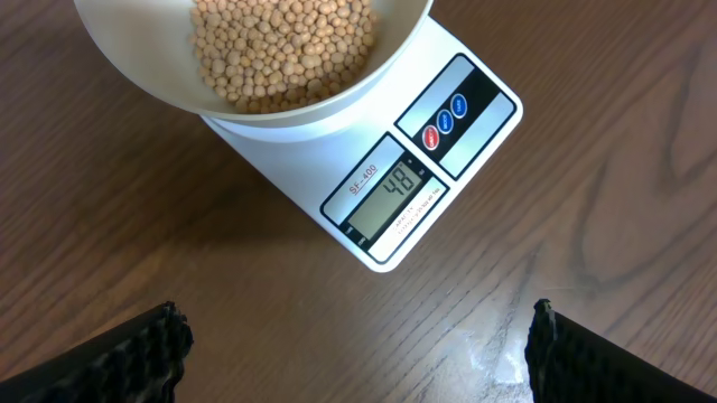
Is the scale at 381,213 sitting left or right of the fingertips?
right

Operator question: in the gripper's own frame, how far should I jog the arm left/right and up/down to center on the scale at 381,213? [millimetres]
13 mm to the right; 38 mm down

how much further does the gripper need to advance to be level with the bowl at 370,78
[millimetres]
93 mm

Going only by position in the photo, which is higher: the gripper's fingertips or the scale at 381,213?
the scale at 381,213

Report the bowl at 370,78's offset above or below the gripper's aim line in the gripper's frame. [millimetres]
51 mm up

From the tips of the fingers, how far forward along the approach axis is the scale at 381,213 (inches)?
5.4 in

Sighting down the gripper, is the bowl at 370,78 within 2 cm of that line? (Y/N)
N

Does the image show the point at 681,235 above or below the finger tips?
above

